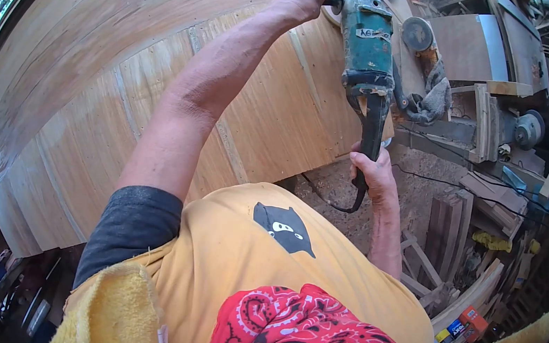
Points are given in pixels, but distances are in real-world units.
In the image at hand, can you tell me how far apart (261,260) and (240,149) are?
32.6 centimetres

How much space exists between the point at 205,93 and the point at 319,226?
0.235 m

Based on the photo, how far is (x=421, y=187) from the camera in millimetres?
1535

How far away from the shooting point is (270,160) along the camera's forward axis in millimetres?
490

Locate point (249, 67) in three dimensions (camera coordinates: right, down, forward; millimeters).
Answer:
(-34, -141, 267)

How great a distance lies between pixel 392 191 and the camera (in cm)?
37.5

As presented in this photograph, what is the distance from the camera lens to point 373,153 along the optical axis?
38.6cm

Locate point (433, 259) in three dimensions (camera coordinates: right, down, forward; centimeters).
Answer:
(165.1, 92.0, 163.6)

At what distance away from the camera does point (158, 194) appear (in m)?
0.172

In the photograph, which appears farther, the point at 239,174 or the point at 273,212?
the point at 239,174

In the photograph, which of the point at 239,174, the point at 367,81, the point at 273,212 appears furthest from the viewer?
the point at 239,174

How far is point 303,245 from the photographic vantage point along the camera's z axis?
0.777ft

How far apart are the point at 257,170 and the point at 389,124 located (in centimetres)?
36.2

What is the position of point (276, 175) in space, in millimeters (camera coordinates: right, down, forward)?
(4, 10, 505)

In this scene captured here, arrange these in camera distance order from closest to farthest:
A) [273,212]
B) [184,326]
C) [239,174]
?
[184,326] < [273,212] < [239,174]

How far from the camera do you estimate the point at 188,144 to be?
21.2cm

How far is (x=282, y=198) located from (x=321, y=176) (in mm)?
1135

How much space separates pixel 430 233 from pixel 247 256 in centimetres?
227.4

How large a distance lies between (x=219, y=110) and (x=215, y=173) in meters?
0.237

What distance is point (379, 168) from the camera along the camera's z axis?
0.379m

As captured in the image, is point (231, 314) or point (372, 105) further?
point (372, 105)

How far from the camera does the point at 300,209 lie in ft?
1.107
